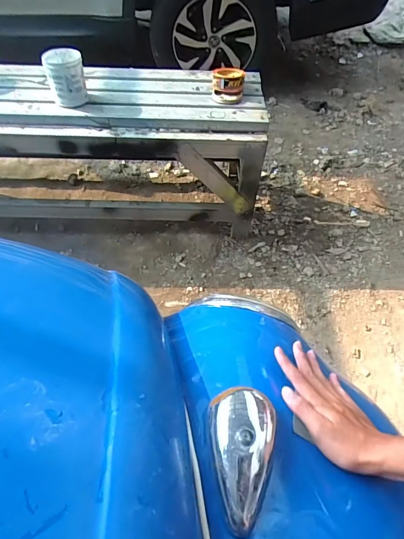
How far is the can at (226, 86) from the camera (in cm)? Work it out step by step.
Endpoints: (228, 67), (228, 104)
True span ≈ 12.2 cm
Apparent span = 104 − 67 = 37 px
Focal length ≈ 370 px
Distance = focal length × true span ÷ apparent span = 370 × 12.2 ÷ 37 = 122.0 cm
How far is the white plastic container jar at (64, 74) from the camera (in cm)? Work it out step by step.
Endpoints: (60, 47), (69, 108)
True span ≈ 18.8 cm
Apparent span = √((69 − 60)² + (108 − 47)²) = 62 px
Distance = focal length × true span ÷ apparent span = 370 × 18.8 ÷ 62 = 112.2 cm
